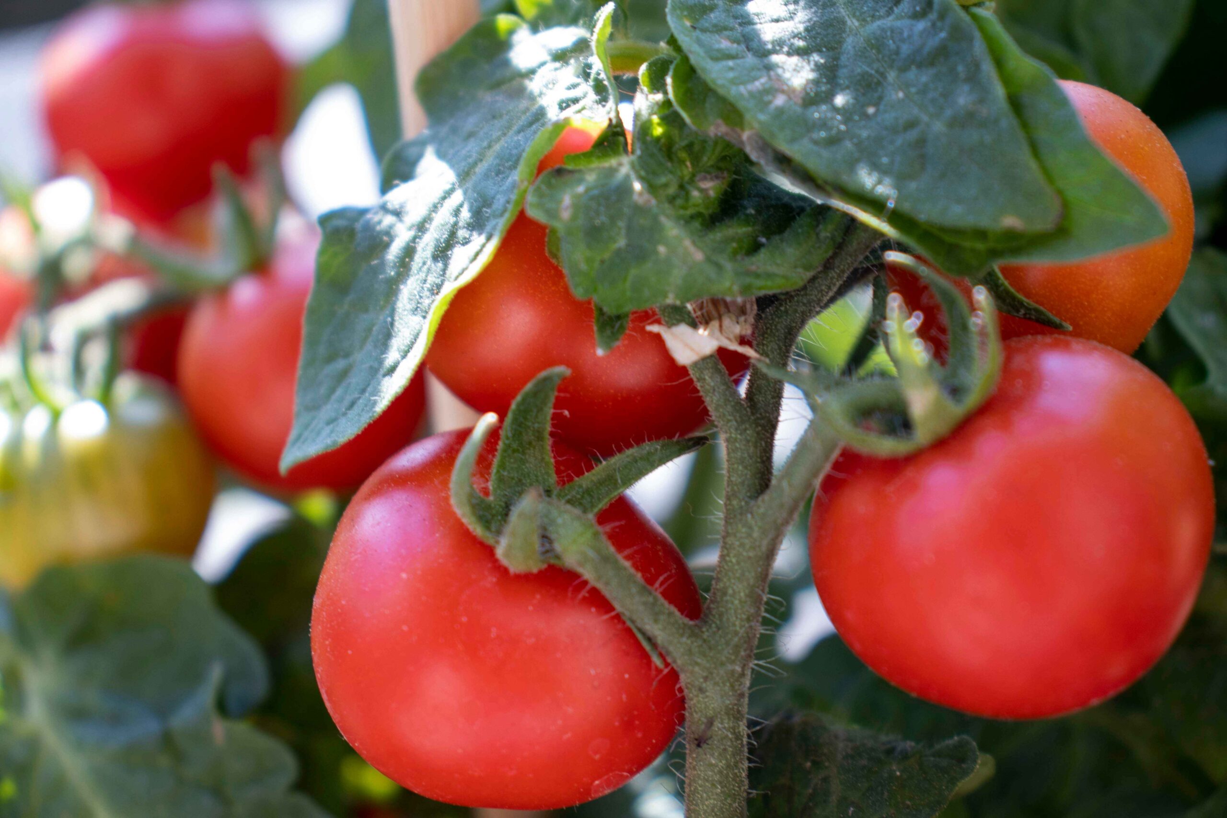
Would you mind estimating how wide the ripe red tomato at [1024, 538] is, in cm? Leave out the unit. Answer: 5.5
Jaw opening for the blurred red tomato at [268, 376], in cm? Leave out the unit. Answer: 6.0
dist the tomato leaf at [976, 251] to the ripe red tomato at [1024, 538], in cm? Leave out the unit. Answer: 3.9
